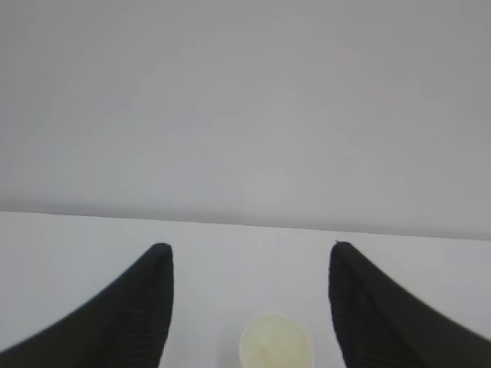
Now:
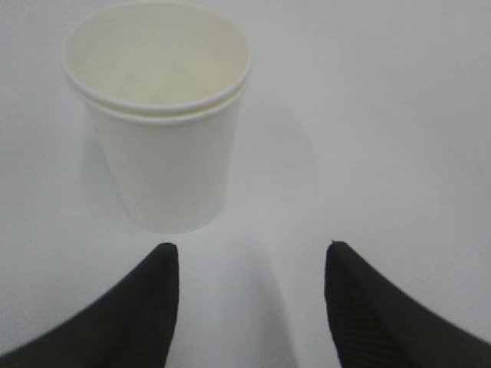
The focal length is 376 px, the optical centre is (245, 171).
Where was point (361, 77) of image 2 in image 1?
hidden
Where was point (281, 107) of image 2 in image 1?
[329, 350]
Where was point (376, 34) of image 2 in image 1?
hidden
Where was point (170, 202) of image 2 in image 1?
out of view
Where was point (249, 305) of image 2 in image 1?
out of view
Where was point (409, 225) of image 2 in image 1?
out of view
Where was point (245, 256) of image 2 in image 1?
out of view
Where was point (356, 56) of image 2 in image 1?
hidden
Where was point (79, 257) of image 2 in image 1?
out of view
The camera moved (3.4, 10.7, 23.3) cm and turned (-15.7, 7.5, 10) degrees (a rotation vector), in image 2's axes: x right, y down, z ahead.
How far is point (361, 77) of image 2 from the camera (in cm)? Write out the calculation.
In image 1: hidden, so can't triangulate
Depth by eye ≈ 28.6 cm
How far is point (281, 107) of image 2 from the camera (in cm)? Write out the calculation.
In image 1: (329, 350)
Lens distortion: small
Without the rotation = (329, 350) rotated by (15.7, -7.5, -10) degrees = (292, 222)
Disparity in y = 222 - 107 = 115 px
Pixels from centre = 222 - 171 = 51 px
Depth = (focal length * move down - pixels from centre * move ahead) / disparity = (376 * 10.7 - 51 * 23.3) / 115 = (4023.2 - 1188.3) / 115 = 2834.9 / 115 = 24.7 cm
